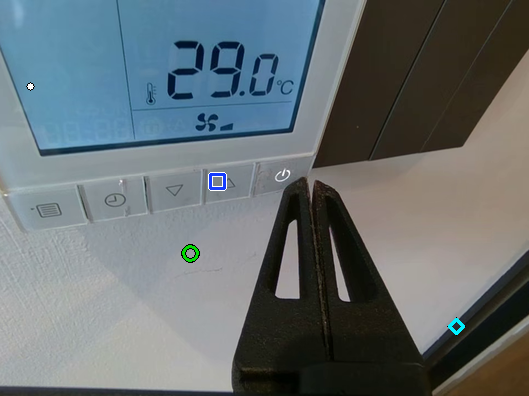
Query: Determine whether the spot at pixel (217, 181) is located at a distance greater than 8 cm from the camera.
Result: yes
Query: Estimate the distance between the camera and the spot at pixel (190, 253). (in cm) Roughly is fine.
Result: approximately 16 cm
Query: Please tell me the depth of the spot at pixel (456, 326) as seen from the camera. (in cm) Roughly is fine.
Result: approximately 45 cm
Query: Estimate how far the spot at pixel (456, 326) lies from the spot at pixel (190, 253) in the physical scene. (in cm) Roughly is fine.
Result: approximately 43 cm
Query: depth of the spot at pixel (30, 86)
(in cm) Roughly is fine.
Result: approximately 7 cm
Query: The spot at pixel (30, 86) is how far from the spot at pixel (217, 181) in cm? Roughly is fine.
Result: approximately 5 cm
